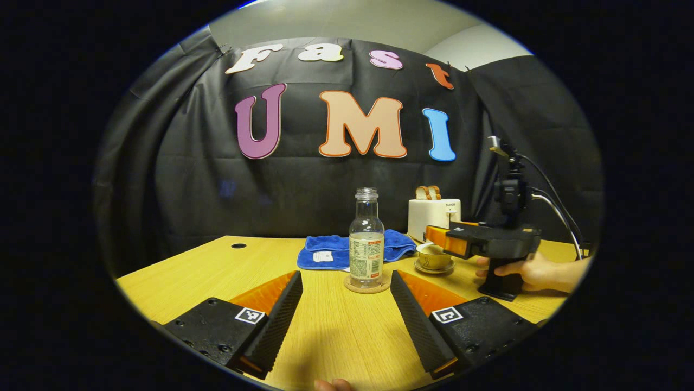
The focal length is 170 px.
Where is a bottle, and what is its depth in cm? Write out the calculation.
Pixel: (367, 239)
Edge pixels: (349, 238), (384, 237)
Span in pixels = √((384 - 349)² + (238 - 237)²) = 35 px
True span ≈ 5.7 cm
Distance from the camera = focal length × true span / span in pixels = 170 × 5.7 / 35 = 27.7 cm
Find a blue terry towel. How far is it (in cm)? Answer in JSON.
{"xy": [323, 254], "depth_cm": 43.6}
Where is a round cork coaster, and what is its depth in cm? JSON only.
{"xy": [384, 285], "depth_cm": 27.7}
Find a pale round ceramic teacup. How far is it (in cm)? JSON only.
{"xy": [435, 259], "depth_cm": 28.7}
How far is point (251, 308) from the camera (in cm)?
7.6
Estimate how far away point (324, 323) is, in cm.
17.7
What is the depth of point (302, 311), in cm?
20.5
